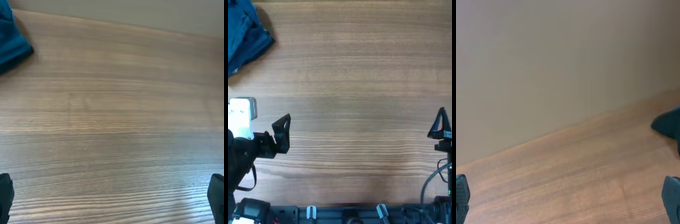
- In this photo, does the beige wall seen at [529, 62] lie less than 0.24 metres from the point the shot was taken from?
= No
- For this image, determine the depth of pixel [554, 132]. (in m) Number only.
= 0.652
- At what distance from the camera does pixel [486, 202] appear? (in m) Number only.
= 0.459
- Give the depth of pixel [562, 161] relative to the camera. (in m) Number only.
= 0.499
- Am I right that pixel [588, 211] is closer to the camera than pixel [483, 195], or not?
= Yes
